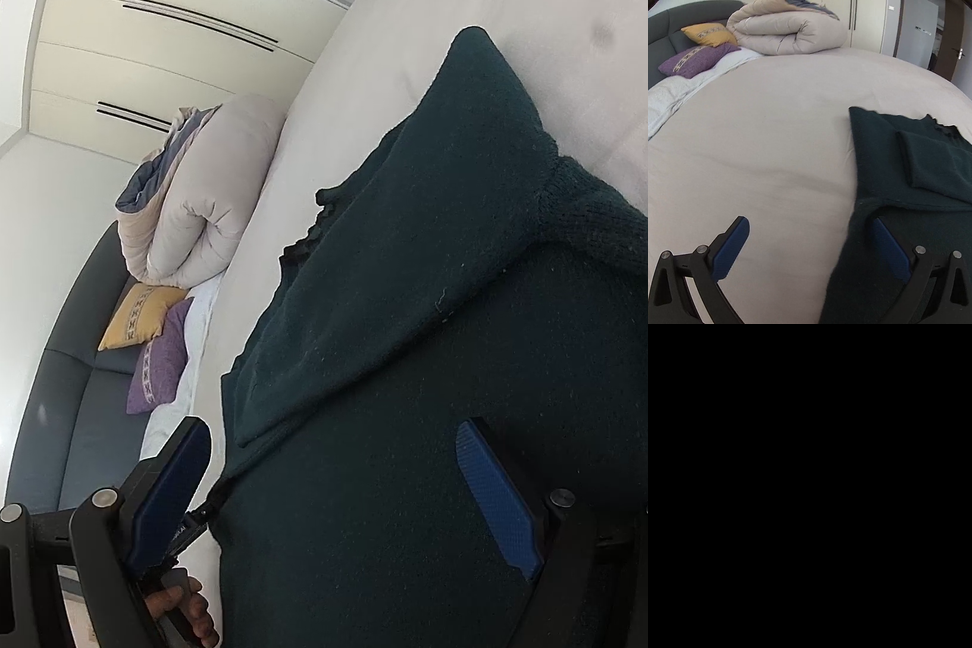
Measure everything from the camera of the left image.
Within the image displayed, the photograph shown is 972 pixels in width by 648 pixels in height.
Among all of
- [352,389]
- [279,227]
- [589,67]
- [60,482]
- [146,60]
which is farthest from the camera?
[146,60]

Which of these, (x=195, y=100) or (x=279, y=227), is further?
(x=195, y=100)

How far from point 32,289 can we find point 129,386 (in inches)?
35.69

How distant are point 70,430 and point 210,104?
2052mm

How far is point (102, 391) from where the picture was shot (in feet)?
4.592

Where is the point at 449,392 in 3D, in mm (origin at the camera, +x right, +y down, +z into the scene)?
(57, 31, 160)

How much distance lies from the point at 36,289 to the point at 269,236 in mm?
1745

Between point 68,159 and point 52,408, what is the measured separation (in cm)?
185.6

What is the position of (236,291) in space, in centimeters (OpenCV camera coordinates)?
(-20.2, -7.7, 84.3)

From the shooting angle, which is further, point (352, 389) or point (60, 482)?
point (60, 482)

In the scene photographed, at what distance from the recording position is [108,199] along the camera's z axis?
2076 mm

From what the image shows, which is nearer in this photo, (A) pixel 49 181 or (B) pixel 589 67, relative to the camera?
(B) pixel 589 67

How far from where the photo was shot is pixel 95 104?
1921mm

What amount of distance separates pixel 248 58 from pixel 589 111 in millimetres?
2325

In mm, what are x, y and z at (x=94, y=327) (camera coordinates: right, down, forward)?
(-1078, 11, 1516)

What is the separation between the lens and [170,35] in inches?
63.72

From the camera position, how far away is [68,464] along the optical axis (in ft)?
4.014

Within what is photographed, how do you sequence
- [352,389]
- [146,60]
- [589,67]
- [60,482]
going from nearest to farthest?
[589,67]
[352,389]
[60,482]
[146,60]

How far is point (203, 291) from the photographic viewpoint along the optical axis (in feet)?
4.461

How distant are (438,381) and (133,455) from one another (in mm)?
1473

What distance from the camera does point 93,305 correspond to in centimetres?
155.5

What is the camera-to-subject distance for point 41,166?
1.909 metres

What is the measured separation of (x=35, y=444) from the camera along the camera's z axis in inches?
46.92
